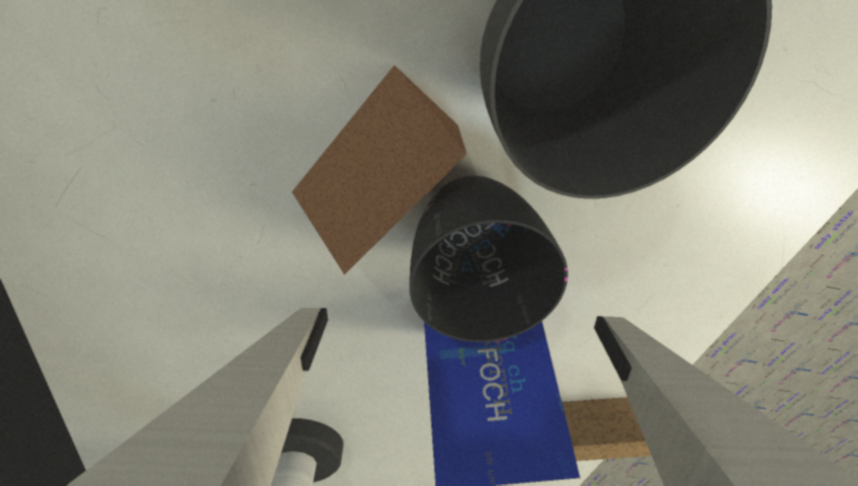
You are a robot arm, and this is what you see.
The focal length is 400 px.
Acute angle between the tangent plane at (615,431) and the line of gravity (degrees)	0
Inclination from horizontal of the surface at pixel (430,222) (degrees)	86
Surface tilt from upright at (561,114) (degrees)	20
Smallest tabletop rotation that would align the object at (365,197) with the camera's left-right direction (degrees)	47
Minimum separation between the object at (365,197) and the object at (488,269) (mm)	10
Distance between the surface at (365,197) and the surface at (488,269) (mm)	96
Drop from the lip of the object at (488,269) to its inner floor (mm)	70
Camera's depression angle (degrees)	56
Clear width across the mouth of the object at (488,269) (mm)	78
